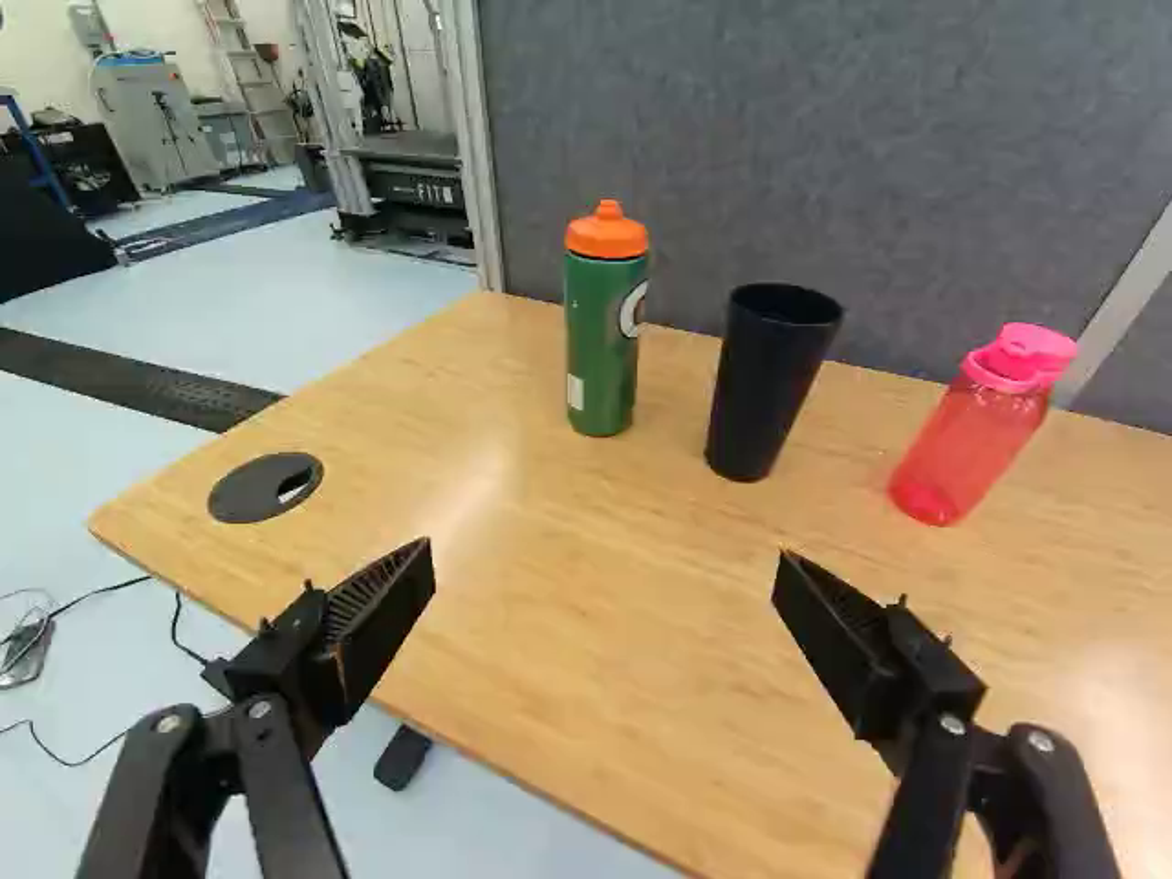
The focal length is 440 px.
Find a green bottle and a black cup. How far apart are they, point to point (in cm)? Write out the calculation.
Green bottle: pixel (605, 242), depth ~ 35.2 cm
Black cup: pixel (782, 325), depth ~ 32.1 cm
Difference in the image plane ~ 15.1 cm
Depth difference = 35.2 - 32.1 = 3.1 cm
Distance = sqrt(difference in the image plane**2 + depth difference**2) = sqrt(15.1**2 + 3.1**2) = 15.4 cm
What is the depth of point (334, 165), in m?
2.691
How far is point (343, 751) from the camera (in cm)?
84.5
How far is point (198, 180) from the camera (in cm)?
475.8
